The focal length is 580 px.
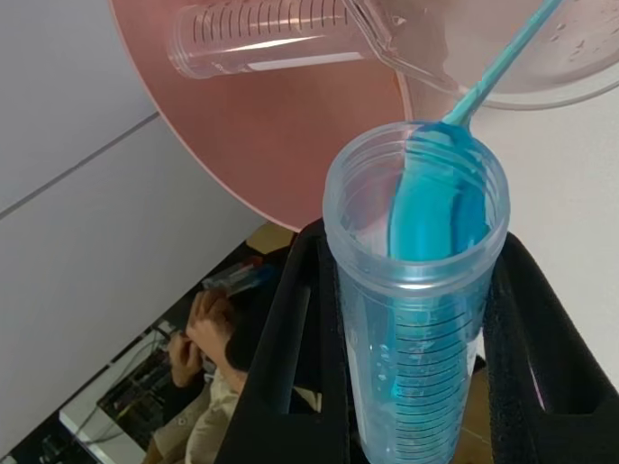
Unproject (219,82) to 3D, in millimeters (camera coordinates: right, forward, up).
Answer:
(-42, 287, 72)

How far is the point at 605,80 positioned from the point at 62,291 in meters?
0.491

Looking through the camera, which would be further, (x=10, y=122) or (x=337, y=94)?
(x=10, y=122)

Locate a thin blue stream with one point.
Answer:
(524, 32)

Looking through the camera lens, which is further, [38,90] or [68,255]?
[68,255]

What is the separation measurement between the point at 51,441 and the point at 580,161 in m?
3.322

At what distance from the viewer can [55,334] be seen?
1.811 feet

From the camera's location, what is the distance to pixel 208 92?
0.286 metres

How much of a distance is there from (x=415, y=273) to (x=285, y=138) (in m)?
0.194

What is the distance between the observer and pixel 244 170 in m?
0.283

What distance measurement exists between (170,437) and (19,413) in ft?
2.028

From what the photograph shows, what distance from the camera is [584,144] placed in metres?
0.231

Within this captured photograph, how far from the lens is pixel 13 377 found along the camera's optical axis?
535mm

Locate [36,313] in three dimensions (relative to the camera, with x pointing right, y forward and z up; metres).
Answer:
(-0.223, 0.497, -0.068)

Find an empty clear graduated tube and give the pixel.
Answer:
(264, 28)

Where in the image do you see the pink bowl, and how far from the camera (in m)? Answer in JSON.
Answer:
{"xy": [259, 144], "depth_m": 0.286}

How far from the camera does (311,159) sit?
27.9 centimetres

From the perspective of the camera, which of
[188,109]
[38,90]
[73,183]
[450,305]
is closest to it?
[450,305]

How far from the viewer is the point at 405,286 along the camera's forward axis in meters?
0.101

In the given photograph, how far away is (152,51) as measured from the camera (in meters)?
0.270
